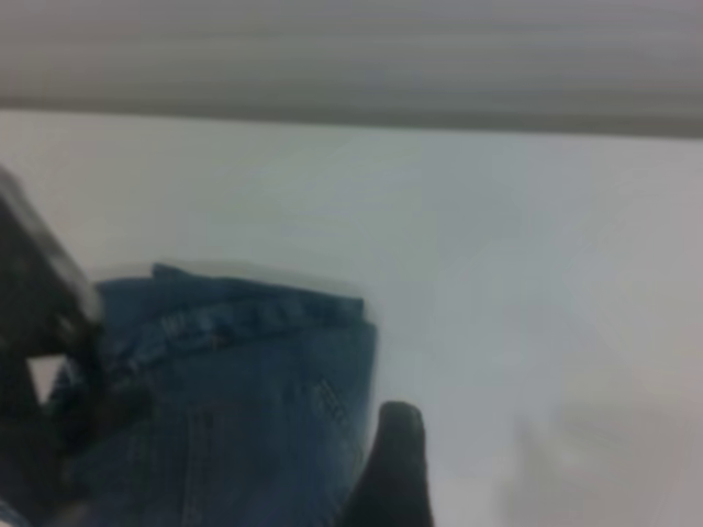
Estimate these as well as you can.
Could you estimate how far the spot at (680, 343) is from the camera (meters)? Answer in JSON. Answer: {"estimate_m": 0.535}
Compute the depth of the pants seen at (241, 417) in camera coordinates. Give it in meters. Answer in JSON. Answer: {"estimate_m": 0.535}
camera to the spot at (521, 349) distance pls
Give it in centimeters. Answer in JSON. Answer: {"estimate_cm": 55.6}
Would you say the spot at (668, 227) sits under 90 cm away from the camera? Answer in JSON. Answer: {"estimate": true}
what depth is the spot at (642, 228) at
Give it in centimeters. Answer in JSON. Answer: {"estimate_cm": 56.4}
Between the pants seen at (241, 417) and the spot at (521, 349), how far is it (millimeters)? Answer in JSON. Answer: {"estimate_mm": 236}
